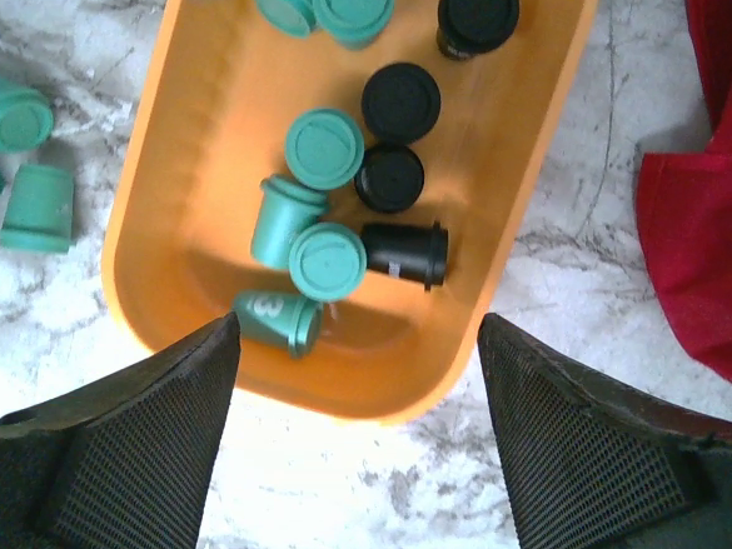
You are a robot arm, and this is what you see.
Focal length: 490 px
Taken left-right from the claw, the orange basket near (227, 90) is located 6.7 cm left.
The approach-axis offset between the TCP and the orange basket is 15.3 cm.
